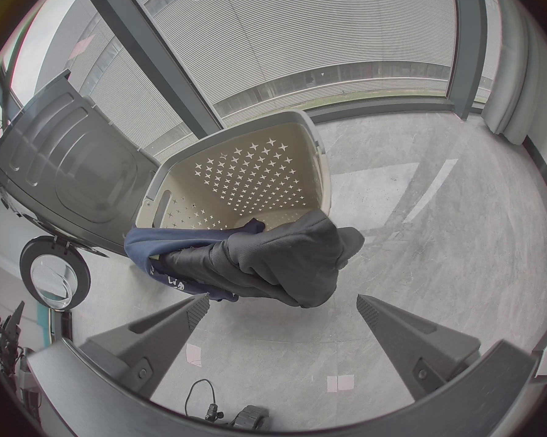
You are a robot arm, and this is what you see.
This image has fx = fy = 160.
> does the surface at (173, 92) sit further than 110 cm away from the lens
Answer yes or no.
No
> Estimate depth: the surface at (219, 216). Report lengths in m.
That's 0.533 m.
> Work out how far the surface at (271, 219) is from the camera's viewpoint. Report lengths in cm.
Looks like 56.5 cm.
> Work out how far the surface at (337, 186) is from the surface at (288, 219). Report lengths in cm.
It comes to 21.8 cm.
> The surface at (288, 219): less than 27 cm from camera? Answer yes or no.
No
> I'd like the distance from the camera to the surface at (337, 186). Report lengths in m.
Maybe 0.552 m.
